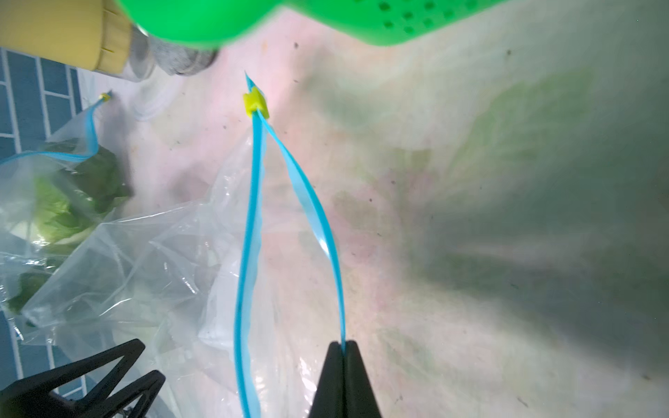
Of point (80, 155) and point (395, 278), the shallower in depth is point (395, 278).
Between point (596, 309) and point (117, 154), the one closer to the camera is point (596, 309).
Point (495, 364) has a depth from the camera of 4.1 inches.
Relative to the camera, point (452, 290) sits at a depth of 4.4 inches.
Point (515, 160) has a depth from the camera of 3.6 inches.
